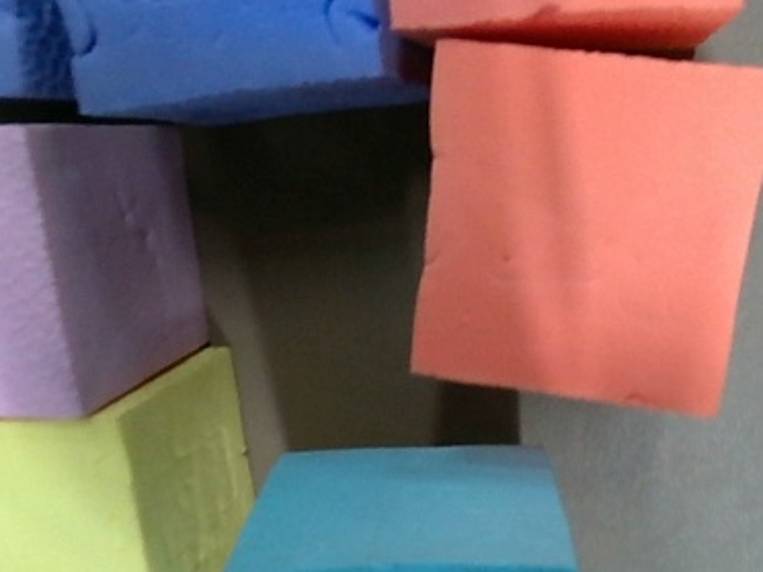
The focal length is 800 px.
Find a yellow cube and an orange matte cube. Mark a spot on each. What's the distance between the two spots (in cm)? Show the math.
Yellow cube: at (76, 538), depth ≈ 17.8 cm
Orange matte cube: at (597, 179), depth ≈ 13.7 cm
Gap across the image ≈ 13.0 cm
Depth gap = 17.8 - 13.7 = 4.1 cm
Total distance = sqrt(gap across the image^2 + depth gap^2) = sqrt(13.0^2 + 4.1^2) = 13.6 cm
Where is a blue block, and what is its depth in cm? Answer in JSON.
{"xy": [222, 3], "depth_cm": 13.9}
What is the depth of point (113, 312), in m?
0.175
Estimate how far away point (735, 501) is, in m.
0.212
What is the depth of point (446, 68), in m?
0.136
